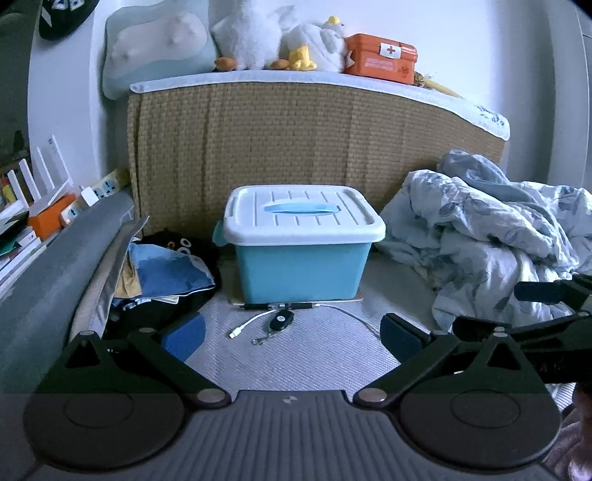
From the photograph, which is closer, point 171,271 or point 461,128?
point 171,271

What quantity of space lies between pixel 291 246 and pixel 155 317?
248mm

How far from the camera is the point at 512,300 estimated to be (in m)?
0.35

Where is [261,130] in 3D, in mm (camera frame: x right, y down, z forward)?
(-69, -262, 579)

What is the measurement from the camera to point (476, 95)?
0.75m

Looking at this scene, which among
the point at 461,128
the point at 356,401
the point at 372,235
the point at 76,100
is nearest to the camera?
the point at 356,401

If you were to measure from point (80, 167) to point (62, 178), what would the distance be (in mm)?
59

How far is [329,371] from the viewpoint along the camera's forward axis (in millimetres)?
367

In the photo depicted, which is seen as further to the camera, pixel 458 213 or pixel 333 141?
pixel 333 141

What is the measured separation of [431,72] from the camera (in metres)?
0.70

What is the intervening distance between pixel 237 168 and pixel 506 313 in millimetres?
620

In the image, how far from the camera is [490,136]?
672mm

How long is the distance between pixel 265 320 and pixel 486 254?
401mm

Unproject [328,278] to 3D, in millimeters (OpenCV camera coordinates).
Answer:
(63, 53, 474)

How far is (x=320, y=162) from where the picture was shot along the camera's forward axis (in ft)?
2.06

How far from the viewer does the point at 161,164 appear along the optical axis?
564mm

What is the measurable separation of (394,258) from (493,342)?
542mm

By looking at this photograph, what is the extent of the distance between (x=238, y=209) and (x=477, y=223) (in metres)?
0.42

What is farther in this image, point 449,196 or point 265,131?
point 265,131

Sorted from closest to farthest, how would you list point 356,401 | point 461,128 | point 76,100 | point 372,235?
point 356,401, point 372,235, point 76,100, point 461,128

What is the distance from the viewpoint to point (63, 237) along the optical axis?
35.3cm

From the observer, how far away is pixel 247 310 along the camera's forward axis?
1.579 ft

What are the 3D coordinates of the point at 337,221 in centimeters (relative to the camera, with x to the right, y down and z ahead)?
(7.3, -4.2, 44.4)
